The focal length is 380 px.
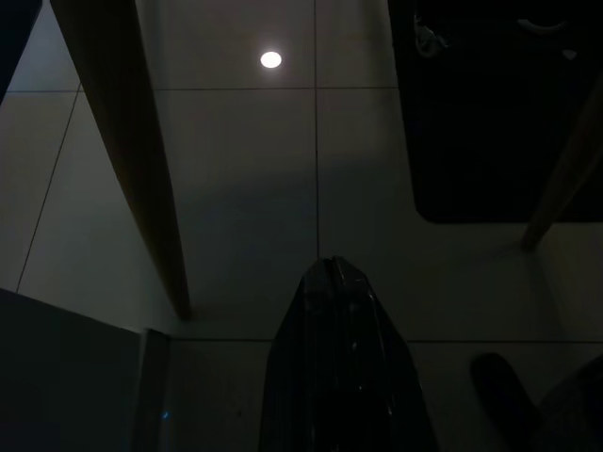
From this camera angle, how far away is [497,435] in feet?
2.03

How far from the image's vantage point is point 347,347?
7.0cm

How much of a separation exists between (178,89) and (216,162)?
0.23 m

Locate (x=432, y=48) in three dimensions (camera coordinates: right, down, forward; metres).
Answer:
(0.319, -0.440, 0.910)

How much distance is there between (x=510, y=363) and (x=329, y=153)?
54.4 cm

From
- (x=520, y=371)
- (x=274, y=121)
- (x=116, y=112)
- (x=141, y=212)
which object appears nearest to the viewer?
(x=116, y=112)

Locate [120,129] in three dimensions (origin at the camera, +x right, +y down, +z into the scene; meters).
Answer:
(-0.151, -0.082, 0.308)

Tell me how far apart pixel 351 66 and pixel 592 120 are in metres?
0.58

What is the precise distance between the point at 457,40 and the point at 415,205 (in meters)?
0.47

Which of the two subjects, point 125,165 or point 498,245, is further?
point 498,245

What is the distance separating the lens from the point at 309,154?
83.9 cm

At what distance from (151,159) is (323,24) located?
0.81 metres

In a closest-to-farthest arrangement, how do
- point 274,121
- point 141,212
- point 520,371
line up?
point 141,212
point 520,371
point 274,121

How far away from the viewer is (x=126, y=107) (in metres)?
0.29

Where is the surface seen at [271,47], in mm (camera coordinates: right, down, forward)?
(-78, -460, 950)

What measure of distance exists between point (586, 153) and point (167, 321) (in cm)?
71.6

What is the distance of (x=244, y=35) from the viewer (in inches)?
38.10

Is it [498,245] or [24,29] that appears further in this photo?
[24,29]

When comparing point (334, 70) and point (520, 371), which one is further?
point (334, 70)

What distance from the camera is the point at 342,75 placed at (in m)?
0.91

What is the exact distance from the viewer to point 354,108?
0.88 metres

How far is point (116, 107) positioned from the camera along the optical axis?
29.1 cm

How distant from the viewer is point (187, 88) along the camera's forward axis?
905 millimetres
